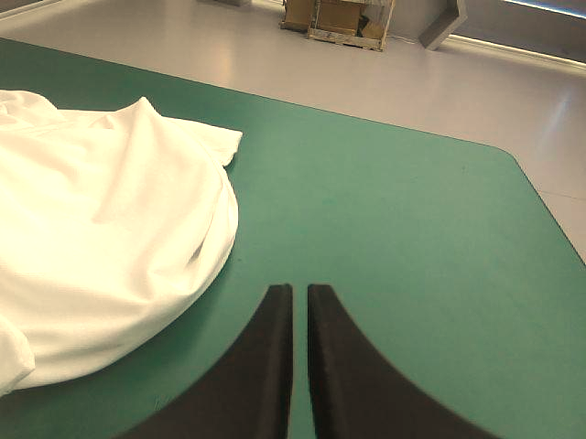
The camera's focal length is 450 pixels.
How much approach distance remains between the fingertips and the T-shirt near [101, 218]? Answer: Approximately 23.9 cm.
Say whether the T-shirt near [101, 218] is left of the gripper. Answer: yes
